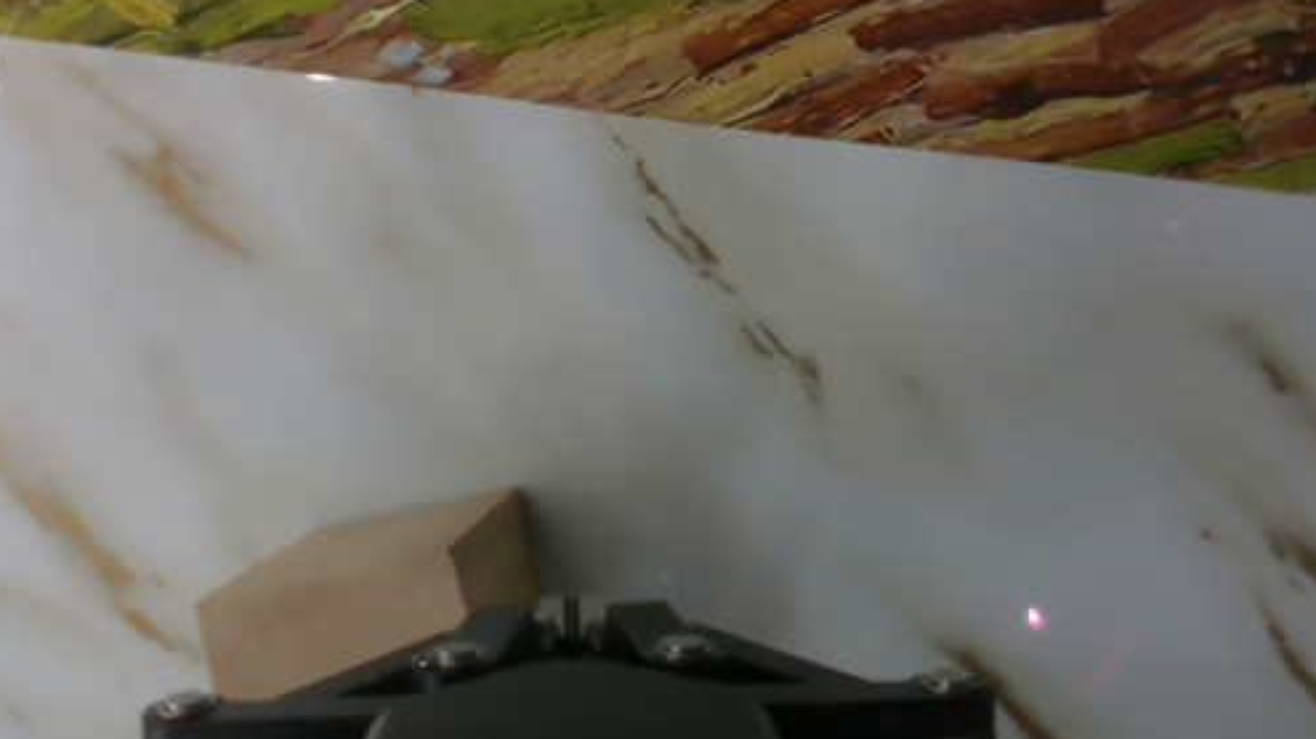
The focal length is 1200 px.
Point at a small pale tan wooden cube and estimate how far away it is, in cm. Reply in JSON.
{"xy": [384, 578], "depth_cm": 24.9}
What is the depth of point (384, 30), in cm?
30.6
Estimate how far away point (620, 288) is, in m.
0.298
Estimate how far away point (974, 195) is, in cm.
28.3
